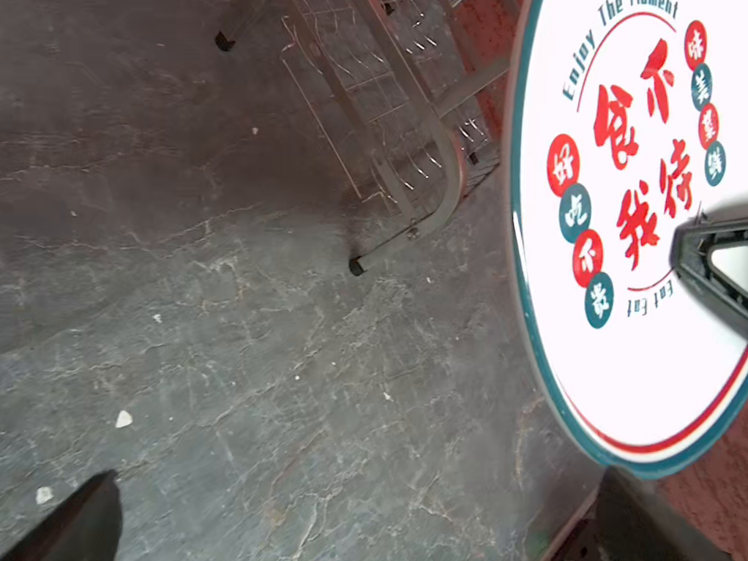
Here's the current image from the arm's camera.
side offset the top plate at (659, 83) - 11 cm to the right
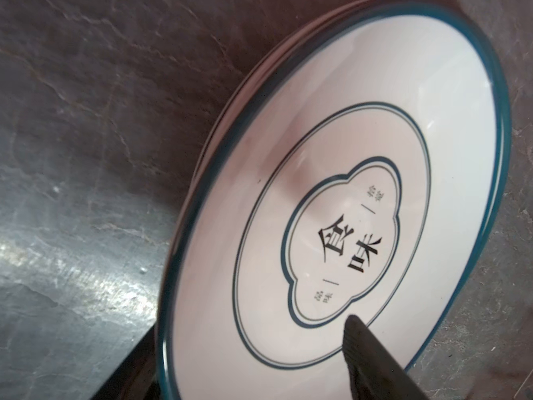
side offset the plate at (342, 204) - 4 cm to the right
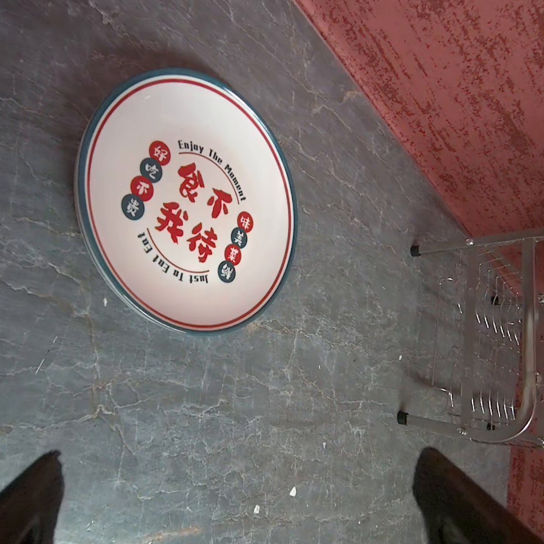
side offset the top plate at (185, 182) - 5 cm to the left
